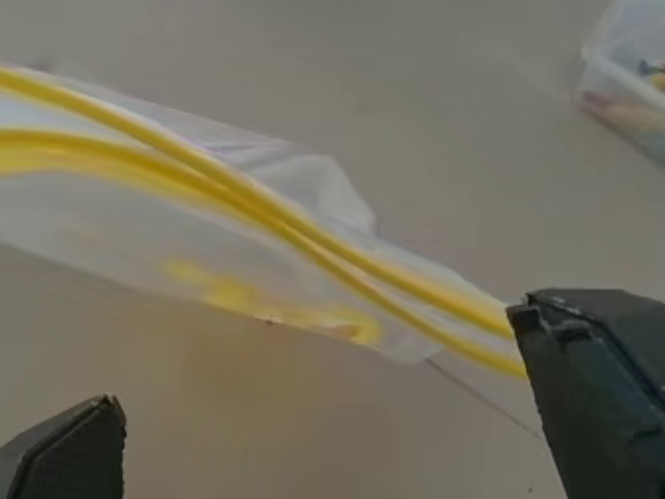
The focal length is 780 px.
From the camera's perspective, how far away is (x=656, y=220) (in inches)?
13.15

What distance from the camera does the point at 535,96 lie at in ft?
1.23

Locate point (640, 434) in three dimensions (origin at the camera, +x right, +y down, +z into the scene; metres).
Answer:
(0.025, 0.015, 0.067)

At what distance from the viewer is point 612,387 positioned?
0.238 ft

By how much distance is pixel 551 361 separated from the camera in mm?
85

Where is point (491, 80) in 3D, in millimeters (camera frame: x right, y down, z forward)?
(72, -76, 374)

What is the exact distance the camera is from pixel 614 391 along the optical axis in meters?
0.07

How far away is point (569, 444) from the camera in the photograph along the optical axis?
0.265 ft

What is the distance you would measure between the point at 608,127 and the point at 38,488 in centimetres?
34.2

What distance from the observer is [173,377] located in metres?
0.21

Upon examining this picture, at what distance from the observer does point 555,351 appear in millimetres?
82

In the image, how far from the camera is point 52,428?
3.37 inches

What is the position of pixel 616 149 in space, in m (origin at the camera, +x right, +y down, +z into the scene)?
(0.123, -0.043, 0.362)
